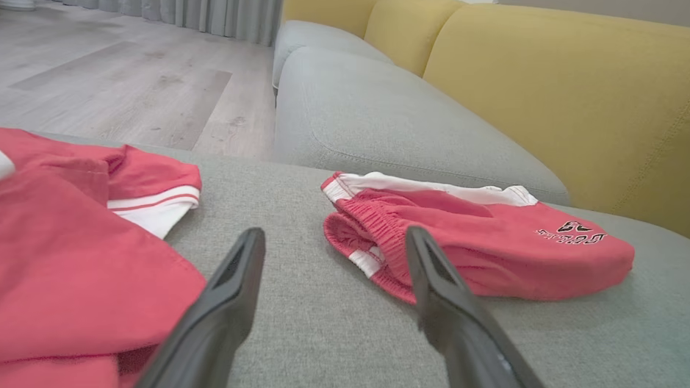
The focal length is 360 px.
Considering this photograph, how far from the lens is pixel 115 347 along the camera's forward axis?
0.132 m

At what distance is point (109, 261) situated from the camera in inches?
6.65

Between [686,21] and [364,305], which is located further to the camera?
[686,21]

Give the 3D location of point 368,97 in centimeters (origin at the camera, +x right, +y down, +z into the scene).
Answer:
(5.3, -21.7, 82.5)

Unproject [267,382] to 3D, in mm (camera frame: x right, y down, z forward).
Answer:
(-36, 89, 164)

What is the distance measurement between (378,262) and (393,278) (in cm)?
1.6

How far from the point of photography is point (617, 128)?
0.710 meters

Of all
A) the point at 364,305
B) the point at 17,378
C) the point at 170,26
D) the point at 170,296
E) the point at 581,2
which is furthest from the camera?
the point at 170,26

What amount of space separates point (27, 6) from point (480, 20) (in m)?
2.912

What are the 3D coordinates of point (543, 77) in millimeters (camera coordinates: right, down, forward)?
(500, -294, 927)

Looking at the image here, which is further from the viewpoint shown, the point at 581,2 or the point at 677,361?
the point at 581,2

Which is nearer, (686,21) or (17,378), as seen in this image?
(17,378)

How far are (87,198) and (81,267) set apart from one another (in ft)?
0.140

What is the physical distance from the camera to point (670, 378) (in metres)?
0.233

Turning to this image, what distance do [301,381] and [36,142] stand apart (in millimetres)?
193

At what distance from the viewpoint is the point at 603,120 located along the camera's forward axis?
2.435ft

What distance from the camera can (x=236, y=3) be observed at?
317.8 cm

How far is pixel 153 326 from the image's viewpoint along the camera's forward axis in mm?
143

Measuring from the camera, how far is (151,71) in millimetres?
1822

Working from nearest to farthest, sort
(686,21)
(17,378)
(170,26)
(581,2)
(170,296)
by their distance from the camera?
1. (17,378)
2. (170,296)
3. (686,21)
4. (581,2)
5. (170,26)

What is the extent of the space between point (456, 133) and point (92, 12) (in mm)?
3308

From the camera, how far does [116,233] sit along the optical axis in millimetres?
184

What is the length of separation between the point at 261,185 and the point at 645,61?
78.4 centimetres
